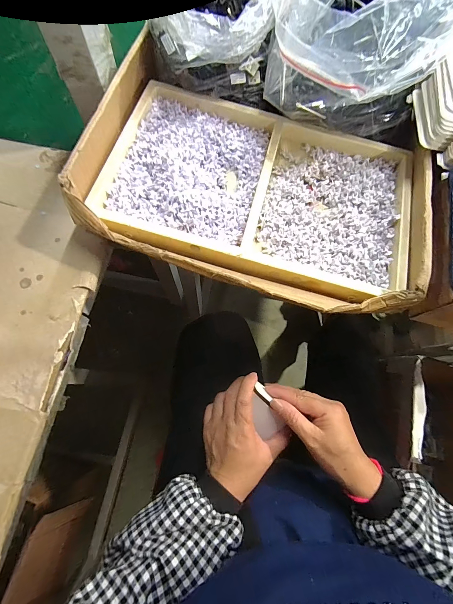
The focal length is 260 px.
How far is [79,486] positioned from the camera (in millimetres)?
746

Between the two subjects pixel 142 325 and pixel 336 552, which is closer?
pixel 336 552

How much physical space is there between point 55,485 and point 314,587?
30.84 inches

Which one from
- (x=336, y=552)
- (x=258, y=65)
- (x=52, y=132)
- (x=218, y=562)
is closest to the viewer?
(x=336, y=552)

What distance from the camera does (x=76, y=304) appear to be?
0.254 meters

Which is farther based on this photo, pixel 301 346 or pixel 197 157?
pixel 301 346

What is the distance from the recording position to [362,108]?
0.918 ft

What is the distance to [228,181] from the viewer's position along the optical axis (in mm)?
301

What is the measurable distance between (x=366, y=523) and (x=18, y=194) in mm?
507

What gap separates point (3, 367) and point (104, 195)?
187mm

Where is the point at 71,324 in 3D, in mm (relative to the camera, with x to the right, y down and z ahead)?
(-149, 22, 251)

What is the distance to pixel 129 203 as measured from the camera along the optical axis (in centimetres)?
26.8

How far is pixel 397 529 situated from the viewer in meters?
0.244

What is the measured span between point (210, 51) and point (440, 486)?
1183 millimetres

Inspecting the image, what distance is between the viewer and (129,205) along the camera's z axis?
0.876 ft

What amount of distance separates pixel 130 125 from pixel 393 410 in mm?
853

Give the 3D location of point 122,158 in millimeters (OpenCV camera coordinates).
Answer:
(-112, -154, 281)

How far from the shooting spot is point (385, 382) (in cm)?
73.0

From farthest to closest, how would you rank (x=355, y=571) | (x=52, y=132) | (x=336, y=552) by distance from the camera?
1. (x=52, y=132)
2. (x=336, y=552)
3. (x=355, y=571)

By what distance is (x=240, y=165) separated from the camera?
300 mm

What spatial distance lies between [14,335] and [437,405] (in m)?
1.070

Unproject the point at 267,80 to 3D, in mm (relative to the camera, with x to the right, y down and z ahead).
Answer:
(44, -233, 276)

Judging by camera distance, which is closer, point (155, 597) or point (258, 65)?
point (155, 597)
